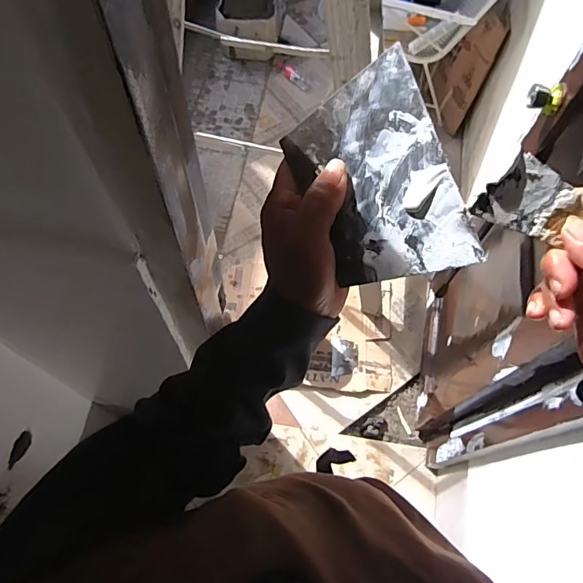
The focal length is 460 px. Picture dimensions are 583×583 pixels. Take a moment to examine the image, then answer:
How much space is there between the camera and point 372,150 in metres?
0.312

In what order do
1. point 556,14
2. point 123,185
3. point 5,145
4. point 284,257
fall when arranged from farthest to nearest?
point 556,14
point 5,145
point 123,185
point 284,257

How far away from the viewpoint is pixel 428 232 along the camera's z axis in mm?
310

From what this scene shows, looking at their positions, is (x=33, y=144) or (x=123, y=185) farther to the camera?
(x=33, y=144)

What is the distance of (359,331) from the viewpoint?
1.891 meters

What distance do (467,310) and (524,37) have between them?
3.562 feet

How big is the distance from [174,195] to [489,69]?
217.9 centimetres

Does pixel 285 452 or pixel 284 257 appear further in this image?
pixel 285 452

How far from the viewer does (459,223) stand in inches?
11.95

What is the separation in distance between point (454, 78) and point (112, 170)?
240.5 centimetres

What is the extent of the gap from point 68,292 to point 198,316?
0.192 metres

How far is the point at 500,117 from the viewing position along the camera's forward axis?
1865 millimetres

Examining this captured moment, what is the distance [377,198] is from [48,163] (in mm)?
418

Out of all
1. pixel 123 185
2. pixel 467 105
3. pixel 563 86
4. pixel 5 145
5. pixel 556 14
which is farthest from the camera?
pixel 467 105

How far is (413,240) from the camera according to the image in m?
0.313

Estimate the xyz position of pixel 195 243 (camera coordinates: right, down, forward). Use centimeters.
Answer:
(-10.4, -5.2, 50.3)

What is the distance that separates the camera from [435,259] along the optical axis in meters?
0.311

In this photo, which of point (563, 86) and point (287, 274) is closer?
point (287, 274)

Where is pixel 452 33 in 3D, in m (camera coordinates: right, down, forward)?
(0.714, -1.147, 2.063)

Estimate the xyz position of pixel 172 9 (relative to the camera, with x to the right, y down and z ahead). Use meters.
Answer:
(-0.348, -0.826, 1.357)

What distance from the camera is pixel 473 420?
1313mm

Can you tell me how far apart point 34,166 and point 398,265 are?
438 millimetres

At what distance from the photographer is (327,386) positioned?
1802 mm
